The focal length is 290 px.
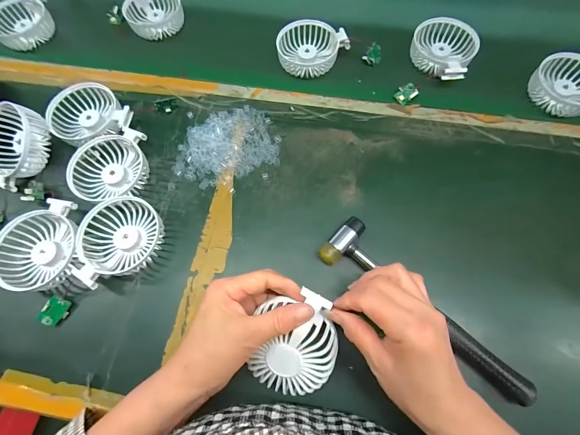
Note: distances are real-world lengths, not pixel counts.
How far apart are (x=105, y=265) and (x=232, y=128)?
22.6 cm

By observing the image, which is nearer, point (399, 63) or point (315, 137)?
point (315, 137)

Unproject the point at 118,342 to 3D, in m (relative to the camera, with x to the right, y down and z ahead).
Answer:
(-0.182, 0.133, 0.314)

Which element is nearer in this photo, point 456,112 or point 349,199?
point 349,199

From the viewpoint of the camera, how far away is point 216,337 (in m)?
0.23

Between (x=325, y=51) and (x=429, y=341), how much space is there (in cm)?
40.9

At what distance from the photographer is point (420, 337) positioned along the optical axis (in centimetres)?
20.3

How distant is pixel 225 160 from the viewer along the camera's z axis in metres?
0.38

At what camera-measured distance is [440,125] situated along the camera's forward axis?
39.3 centimetres

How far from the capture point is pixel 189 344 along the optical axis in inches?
9.16

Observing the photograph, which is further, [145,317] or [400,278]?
[145,317]

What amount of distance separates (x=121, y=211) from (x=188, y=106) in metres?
0.17

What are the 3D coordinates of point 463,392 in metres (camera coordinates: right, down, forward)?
(0.127, 0.128, 0.215)

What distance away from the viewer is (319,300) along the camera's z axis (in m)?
0.26

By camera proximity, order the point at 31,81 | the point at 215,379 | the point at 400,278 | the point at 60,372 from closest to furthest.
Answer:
the point at 215,379
the point at 400,278
the point at 60,372
the point at 31,81

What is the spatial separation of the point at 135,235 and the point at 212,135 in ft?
0.52

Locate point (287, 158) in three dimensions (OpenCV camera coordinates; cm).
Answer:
(-0.3, -7.8, 38.7)

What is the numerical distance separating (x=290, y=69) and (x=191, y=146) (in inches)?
7.20

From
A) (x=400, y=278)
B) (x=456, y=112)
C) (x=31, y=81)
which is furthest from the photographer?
(x=31, y=81)

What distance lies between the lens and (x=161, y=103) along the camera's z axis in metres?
0.40

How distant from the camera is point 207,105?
0.42m

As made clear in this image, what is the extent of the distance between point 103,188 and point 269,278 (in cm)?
26.9

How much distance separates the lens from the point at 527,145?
1.230 ft
